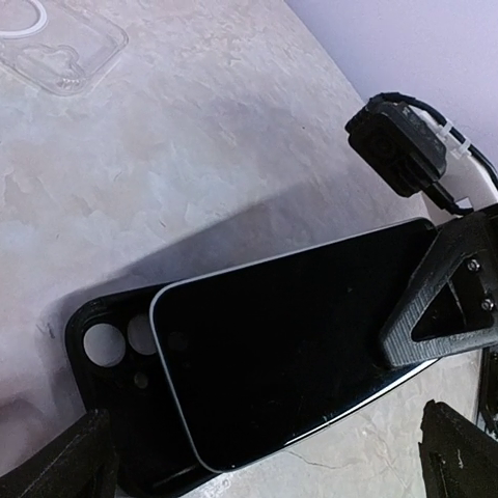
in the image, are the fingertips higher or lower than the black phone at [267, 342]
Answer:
lower
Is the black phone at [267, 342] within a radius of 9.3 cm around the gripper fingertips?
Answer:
yes
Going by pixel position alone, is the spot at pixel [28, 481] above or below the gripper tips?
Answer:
below
